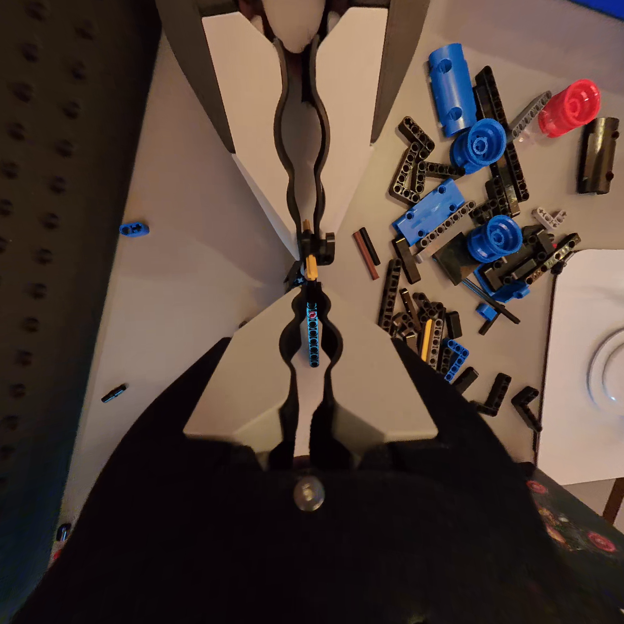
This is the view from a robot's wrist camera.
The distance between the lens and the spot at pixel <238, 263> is 8 inches.
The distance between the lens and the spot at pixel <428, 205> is 8 inches.
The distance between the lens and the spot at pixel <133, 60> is 6 inches.
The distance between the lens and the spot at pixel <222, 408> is 3 inches.
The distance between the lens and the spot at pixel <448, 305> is 9 inches.
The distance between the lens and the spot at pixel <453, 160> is 8 inches.
